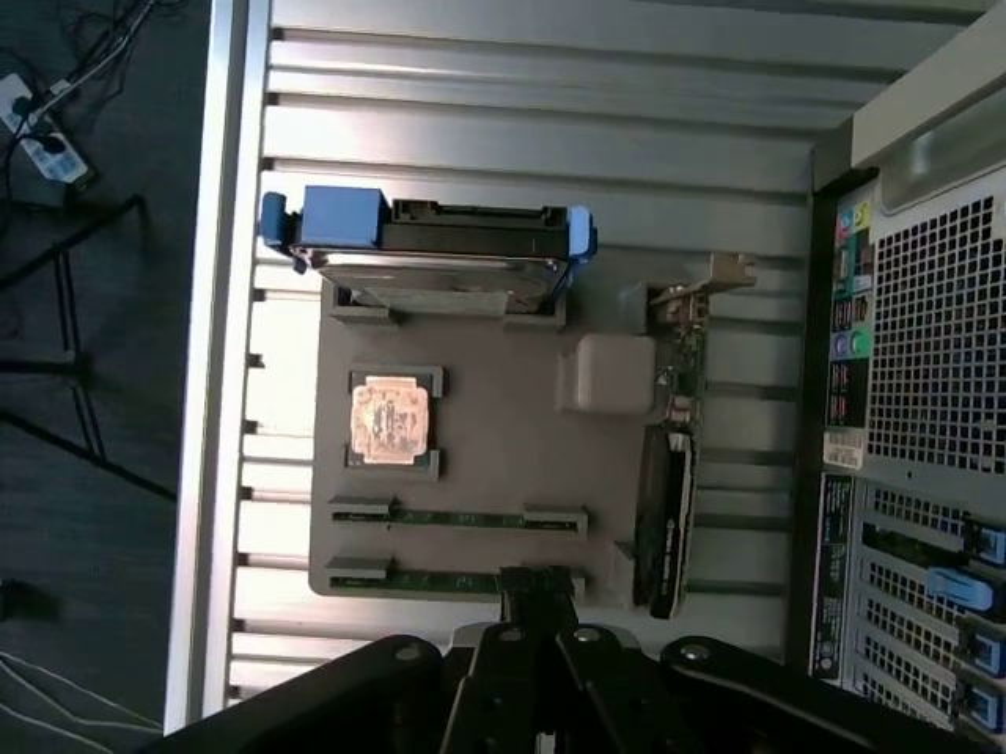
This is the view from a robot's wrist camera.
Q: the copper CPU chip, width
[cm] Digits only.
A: 4.3
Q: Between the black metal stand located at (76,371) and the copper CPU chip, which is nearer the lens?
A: copper CPU chip
